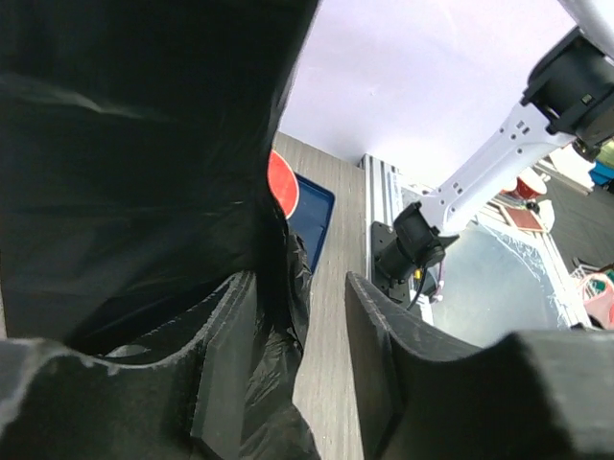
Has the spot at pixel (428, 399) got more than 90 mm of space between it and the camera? Nope
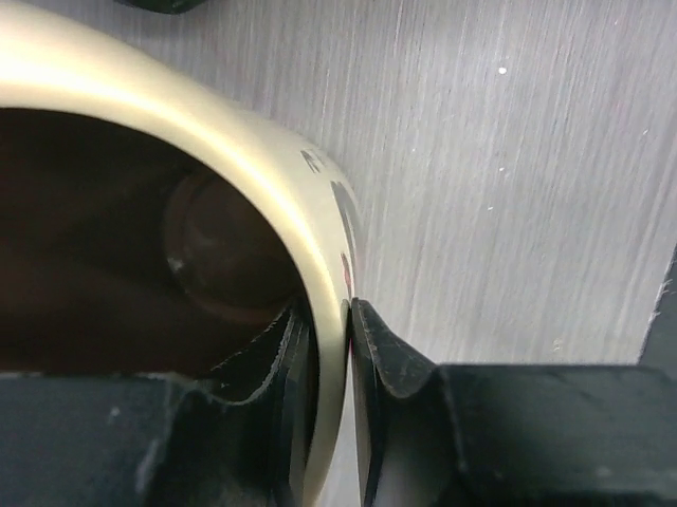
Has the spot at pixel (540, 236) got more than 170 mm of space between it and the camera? Yep
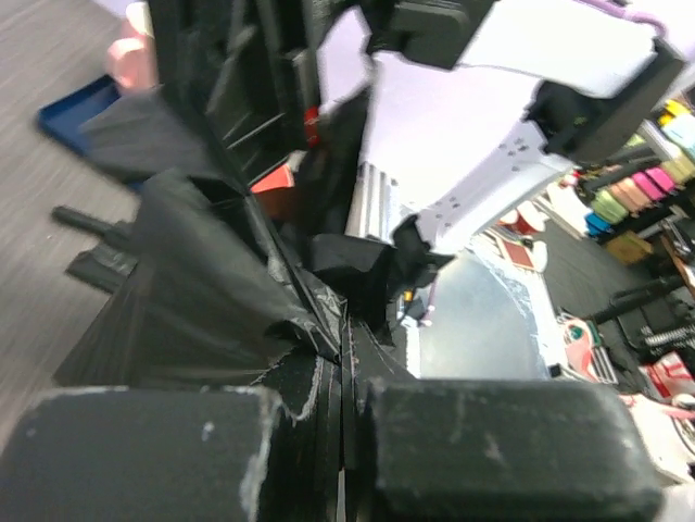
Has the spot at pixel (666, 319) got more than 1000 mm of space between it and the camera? Yep
